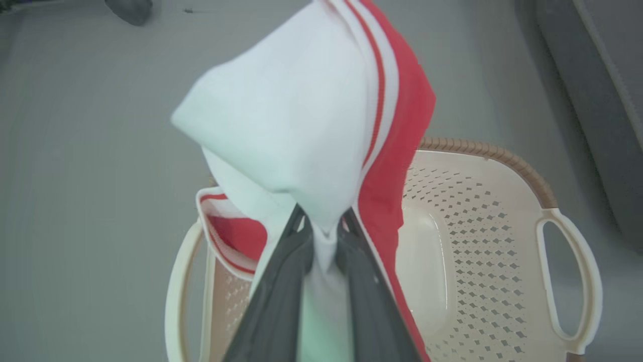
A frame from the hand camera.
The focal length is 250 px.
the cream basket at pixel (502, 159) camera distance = 23.5 centimeters.
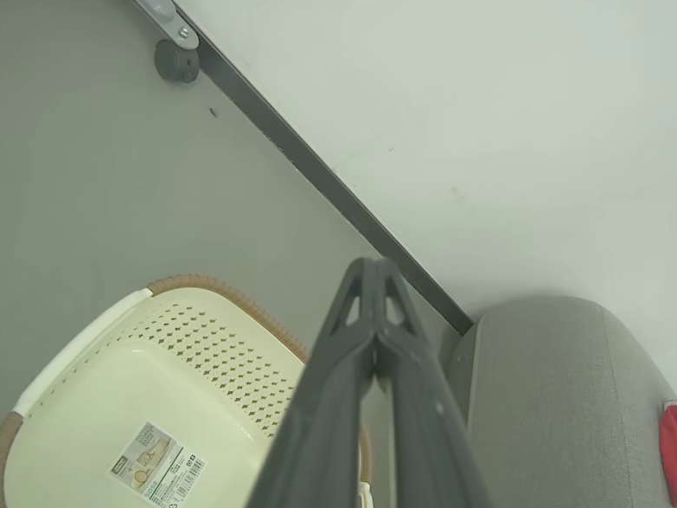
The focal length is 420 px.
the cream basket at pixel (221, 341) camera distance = 46.9 centimeters.
